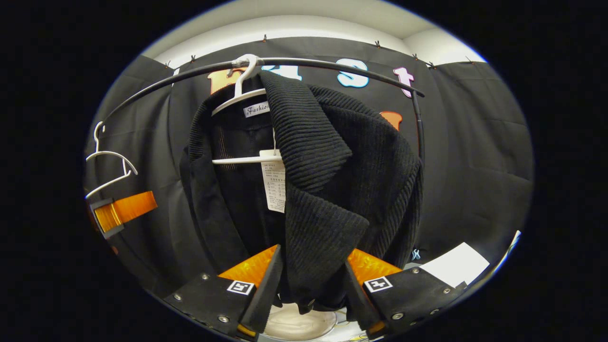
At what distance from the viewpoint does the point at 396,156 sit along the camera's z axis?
0.12 metres

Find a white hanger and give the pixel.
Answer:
[237, 99]

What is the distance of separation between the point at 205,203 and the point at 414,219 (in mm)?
289

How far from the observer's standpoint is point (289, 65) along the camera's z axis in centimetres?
19.7

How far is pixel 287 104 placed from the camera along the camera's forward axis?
118 millimetres

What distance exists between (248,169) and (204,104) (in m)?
0.15

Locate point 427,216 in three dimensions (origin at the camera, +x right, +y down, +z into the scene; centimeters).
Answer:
(101.7, 39.5, 91.4)

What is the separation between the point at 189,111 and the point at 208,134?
86.8cm

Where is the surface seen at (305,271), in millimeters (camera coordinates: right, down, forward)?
(0, 94, 104)

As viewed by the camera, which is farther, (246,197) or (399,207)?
(246,197)

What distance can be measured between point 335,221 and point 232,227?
0.21m

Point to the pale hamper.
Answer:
(295, 322)

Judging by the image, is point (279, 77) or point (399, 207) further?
point (279, 77)

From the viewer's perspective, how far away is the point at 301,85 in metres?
0.13

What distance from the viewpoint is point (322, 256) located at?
9.9 centimetres

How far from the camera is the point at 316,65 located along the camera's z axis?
207 millimetres

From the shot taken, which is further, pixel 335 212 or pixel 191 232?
pixel 191 232

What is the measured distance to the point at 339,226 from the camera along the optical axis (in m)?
0.10

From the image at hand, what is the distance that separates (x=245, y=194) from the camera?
233 mm
